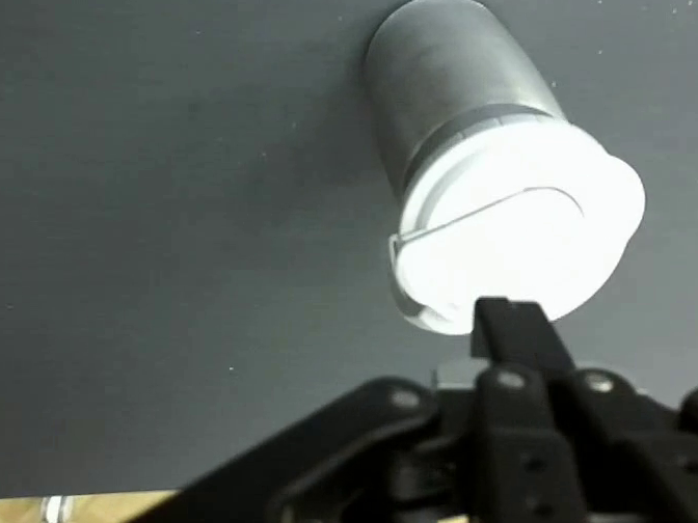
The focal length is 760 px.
Does the lid at (521, 226) lie beyond 130 millimetres of the camera?
A. Yes
B. No
A. Yes
At what distance from the camera does point (158, 251) appear?
A. 269 millimetres
B. 557 millimetres
C. 387 millimetres
B. 557 millimetres
What's the straight distance from the lid at (521, 226) over to point (158, 251)?
A. 1597 millimetres
B. 740 millimetres
C. 343 millimetres
D. 159 millimetres
C. 343 millimetres
